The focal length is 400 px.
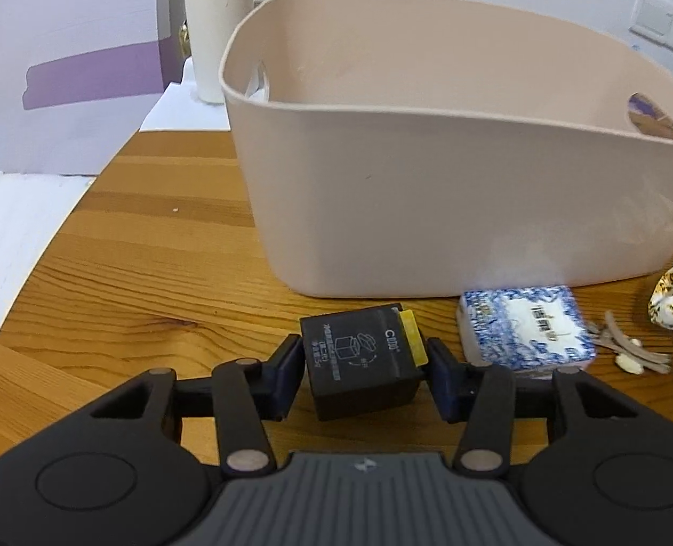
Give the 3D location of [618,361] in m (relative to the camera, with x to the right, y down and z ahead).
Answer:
(0.155, 0.052, 0.177)

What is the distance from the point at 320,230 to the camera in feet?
0.522

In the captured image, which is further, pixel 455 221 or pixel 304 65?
pixel 304 65

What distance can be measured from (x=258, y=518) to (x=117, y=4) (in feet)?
2.344

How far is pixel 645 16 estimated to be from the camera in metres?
0.422

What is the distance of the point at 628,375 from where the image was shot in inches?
6.92

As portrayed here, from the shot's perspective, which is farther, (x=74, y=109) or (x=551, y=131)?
(x=74, y=109)

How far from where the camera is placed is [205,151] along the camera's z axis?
30.7 cm

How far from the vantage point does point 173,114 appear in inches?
13.61

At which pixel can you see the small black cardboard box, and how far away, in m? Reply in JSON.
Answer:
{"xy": [360, 366], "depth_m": 0.129}

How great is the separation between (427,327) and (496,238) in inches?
2.54

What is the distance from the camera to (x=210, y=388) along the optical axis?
9.9 cm

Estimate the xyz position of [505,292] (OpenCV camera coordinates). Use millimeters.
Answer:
(86, 11, 190)

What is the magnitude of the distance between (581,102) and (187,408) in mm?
375

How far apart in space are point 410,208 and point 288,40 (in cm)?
19.1

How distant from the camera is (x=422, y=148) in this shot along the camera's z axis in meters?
0.123

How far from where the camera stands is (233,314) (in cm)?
20.9

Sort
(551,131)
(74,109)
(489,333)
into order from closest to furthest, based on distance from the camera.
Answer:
(551,131) < (489,333) < (74,109)
